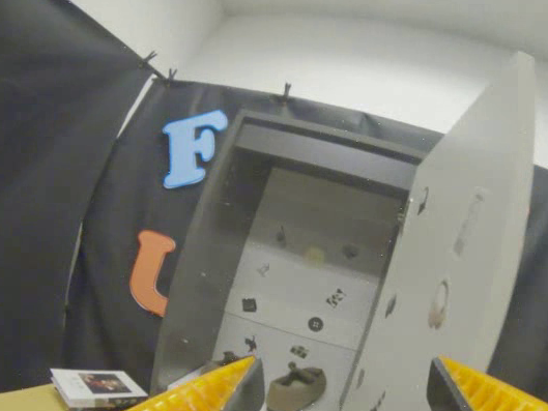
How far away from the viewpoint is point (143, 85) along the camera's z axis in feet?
4.269

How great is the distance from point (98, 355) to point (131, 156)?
91.5cm

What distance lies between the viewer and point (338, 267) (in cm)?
78.1

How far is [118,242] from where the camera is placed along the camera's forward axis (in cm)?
117.4

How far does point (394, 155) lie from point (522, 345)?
2.794 ft

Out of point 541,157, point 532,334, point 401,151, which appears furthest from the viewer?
point 541,157

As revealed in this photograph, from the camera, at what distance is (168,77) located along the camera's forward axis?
1.440 metres

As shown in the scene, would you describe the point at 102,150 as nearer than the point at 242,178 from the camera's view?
No

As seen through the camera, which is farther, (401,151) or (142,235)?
(142,235)

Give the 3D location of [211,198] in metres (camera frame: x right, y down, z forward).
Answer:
(-0.118, -0.017, 0.623)

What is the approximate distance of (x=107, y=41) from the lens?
1050mm

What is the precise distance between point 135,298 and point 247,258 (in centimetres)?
56.8

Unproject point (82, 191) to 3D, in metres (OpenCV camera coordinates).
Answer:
(-0.771, -0.081, 1.161)

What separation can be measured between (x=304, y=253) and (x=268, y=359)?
0.321 meters

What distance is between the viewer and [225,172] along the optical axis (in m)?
0.642

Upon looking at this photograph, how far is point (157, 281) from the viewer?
3.632 ft

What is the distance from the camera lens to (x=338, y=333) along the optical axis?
73.0 centimetres

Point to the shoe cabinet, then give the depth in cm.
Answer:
(253, 248), 83.5 cm
